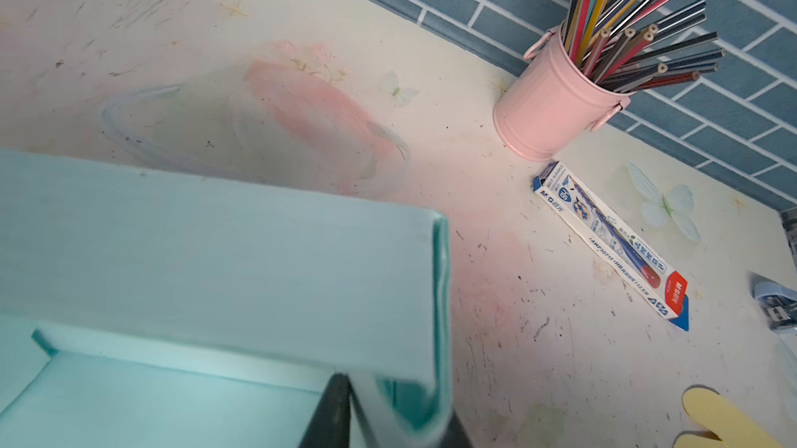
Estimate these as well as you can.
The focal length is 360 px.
Looking at this image, is the gripper to the left of the pen carton near column 622, row 248?
[A] No
[B] Yes
=> B
Is the pink cup near column 552, row 103 located left or right of the gripper in the camera view?
[A] left
[B] right
=> B
To reach the pen carton near column 622, row 248, which vertical direction in the picture must the pink cup near column 552, row 103 travel?
[A] down
[B] up
=> A
If the gripper moves 7 inches forward, will its fingertips undershoot the pink cup near column 552, row 103?
[A] No
[B] Yes
=> B
